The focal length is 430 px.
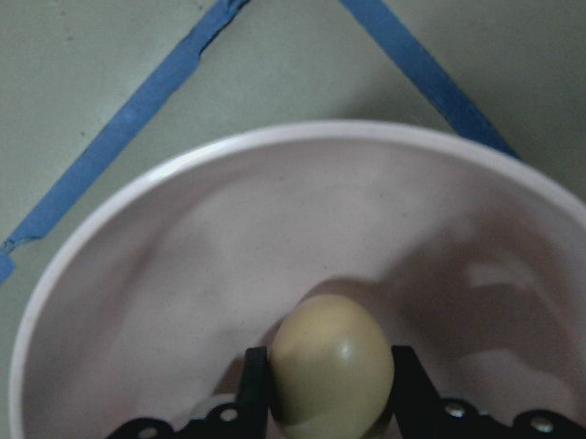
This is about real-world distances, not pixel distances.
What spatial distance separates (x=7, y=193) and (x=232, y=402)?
116 mm

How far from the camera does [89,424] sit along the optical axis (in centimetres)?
12.3

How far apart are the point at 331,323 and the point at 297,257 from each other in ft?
0.091

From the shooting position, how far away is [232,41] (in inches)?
5.67

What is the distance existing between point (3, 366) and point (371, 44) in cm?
19.4

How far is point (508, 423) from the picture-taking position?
13.4 cm

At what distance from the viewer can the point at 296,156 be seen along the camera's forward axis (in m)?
0.110

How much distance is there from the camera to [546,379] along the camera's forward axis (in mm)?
122

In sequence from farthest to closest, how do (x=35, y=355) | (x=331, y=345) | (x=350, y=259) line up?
(x=350, y=259), (x=331, y=345), (x=35, y=355)

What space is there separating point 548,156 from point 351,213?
2.80 inches

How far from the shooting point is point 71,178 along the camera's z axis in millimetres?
159

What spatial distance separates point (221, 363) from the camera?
0.529 ft

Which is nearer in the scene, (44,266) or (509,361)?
(509,361)

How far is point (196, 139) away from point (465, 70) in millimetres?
94

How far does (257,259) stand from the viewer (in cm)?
15.2

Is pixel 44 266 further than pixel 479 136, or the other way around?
pixel 44 266

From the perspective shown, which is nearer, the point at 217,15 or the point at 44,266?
the point at 217,15

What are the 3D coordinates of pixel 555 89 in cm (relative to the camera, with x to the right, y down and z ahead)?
(8.7, -4.3, 14.2)

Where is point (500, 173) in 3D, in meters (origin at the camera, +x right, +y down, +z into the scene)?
(0.039, -0.009, 0.080)

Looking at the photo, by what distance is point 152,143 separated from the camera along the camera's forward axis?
153mm

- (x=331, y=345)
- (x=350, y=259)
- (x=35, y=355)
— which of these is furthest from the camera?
(x=350, y=259)

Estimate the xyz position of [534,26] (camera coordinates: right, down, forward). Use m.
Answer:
(0.078, -0.062, 0.138)

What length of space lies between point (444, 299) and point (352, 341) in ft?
0.128
